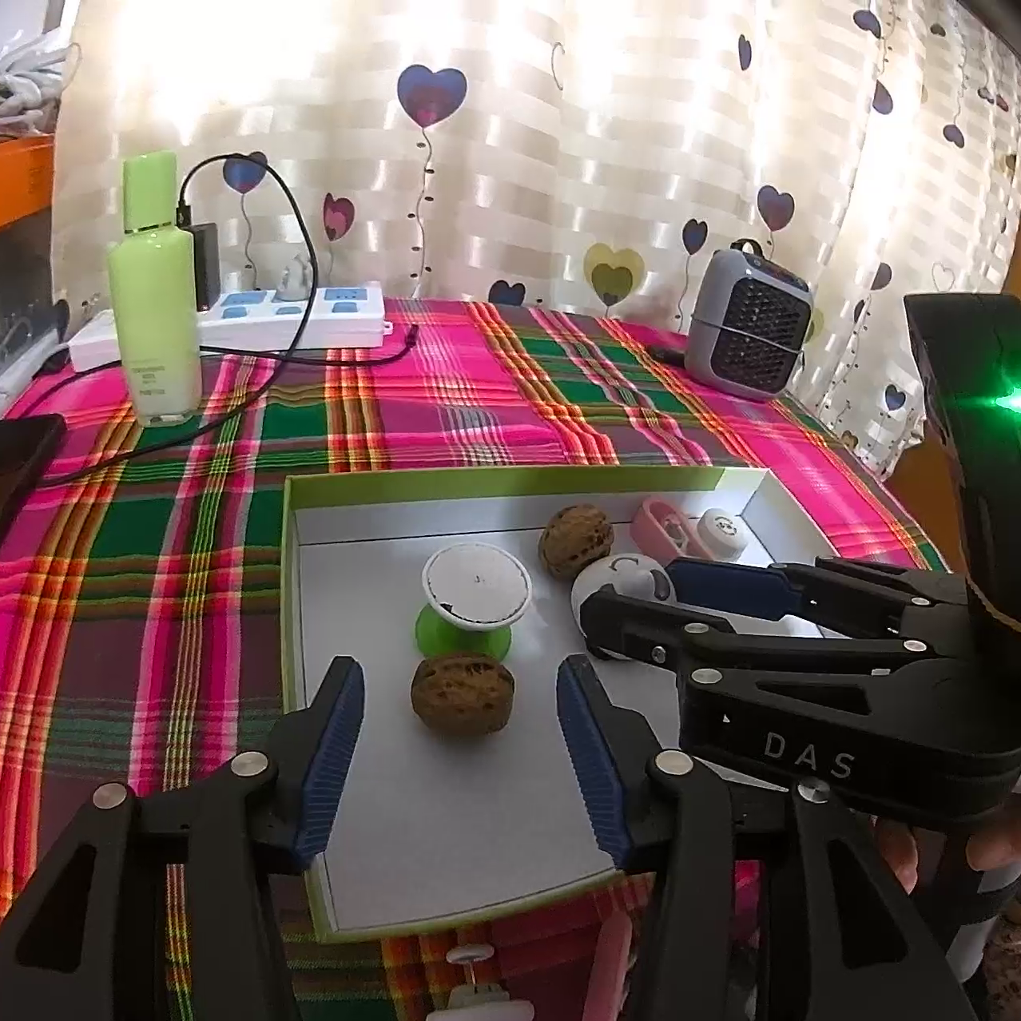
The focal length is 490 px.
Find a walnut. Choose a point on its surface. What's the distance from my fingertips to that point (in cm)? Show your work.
Where the fingertips would meet: at (458, 671), depth ≈ 13.1 cm
Walnut: at (461, 693), depth ≈ 13.2 cm
Forward = object depth − fingertip depth = 13.2 − 13.1 = 0.1 cm
Right of the fingertips ≈ 0.1 cm
Down from the fingertips ≈ 0.7 cm
Distance = √(forward² + right² + down²) = √(0.1² + 0.1² + 0.7²) = 0.7 cm
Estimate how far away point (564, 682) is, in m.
0.110
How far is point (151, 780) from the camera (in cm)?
11.6
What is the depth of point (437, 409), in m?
0.279
